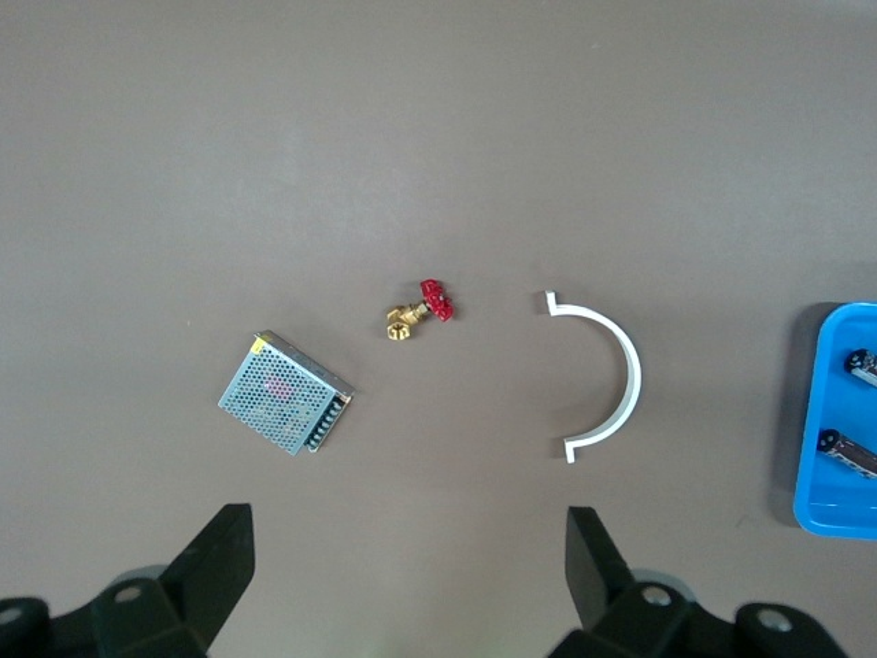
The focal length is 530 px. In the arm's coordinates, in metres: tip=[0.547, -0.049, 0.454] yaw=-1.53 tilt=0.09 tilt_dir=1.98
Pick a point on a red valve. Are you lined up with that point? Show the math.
Red valve: at (440, 305)
Where the gripper would land: (467, 340)
Error right in the image: about -0.026 m
Error up in the image: about 0.045 m
Image right, in the arm's axes = (cos(yaw), sin(yaw)) = (cos(-1.53), sin(-1.53)) = (0.041, -0.999)
Image up, in the arm's axes = (-sin(yaw), cos(yaw)) = (0.999, 0.041)
Move = error right * image right + error up * image up = -0.026 * (0.041, -0.999) + 0.045 * (0.999, 0.041) = (0.044, 0.028) m
Goal = tip + move = (0.547, -0.049) + (0.044, 0.028) = (0.591, -0.021) m
Distance to move = sqrt(0.044^2 + 0.028^2) = 0.052 m
Lined up (within 0.02 m)? 0.052 >= 0.02, so no
